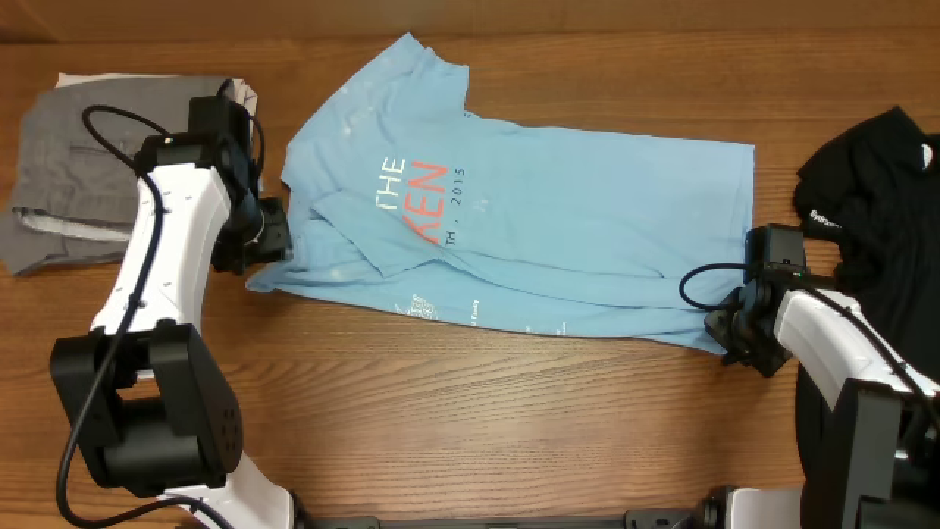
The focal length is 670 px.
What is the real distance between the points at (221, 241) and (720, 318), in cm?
59.6
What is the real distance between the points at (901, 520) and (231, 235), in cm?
63.2
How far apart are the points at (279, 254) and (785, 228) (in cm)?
56.4
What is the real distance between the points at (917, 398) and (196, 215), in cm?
55.1
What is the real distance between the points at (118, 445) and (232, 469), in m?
0.079
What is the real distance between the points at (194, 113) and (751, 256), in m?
0.613
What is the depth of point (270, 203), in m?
0.774
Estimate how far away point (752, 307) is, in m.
0.667
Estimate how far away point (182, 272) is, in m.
0.494
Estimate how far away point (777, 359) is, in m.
0.805
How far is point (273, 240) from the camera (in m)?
0.759
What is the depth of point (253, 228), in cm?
71.7
